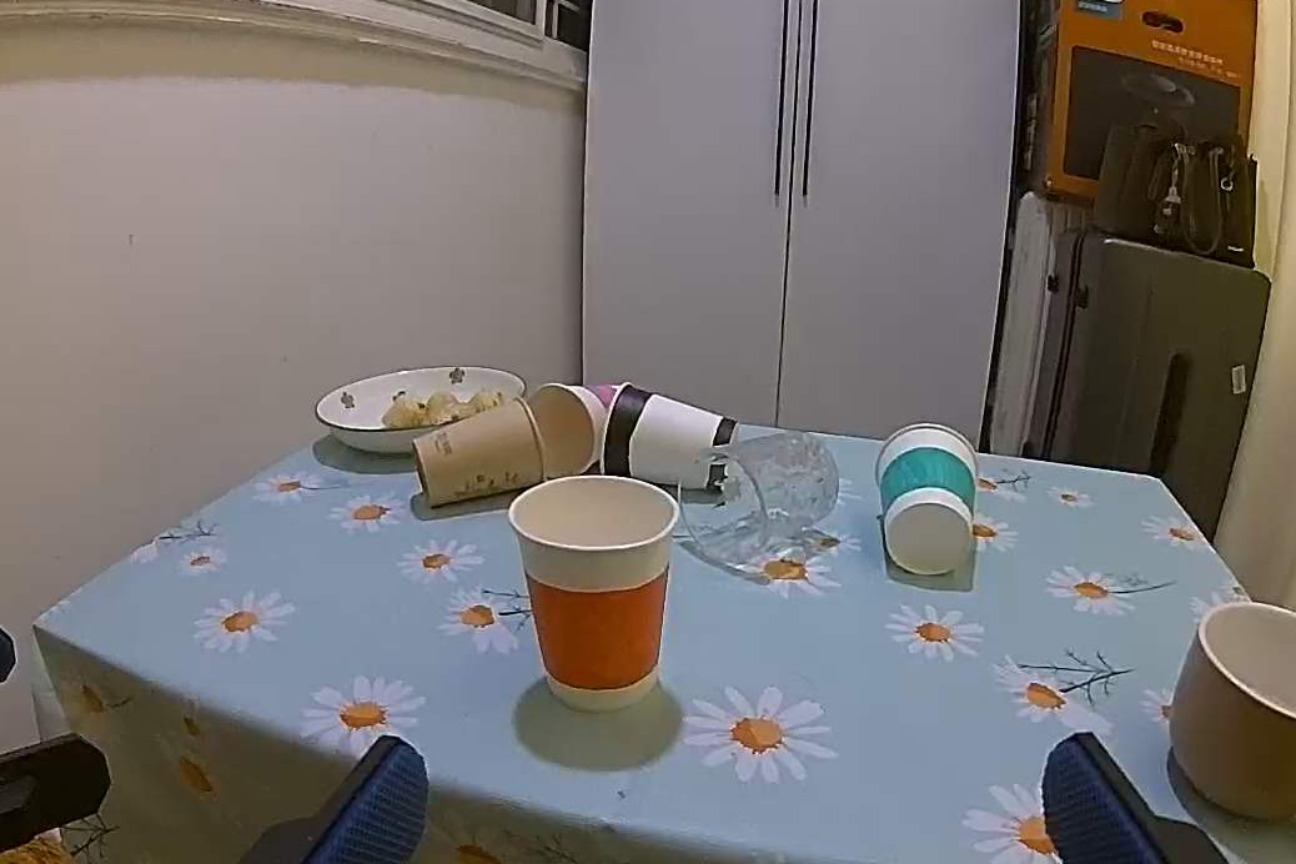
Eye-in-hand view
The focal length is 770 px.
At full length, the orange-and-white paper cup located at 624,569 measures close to eleven centimetres.
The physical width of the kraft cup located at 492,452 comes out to six centimetres.
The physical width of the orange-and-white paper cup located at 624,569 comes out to six centimetres.
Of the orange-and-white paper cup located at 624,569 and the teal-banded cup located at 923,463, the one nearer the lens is the orange-and-white paper cup.
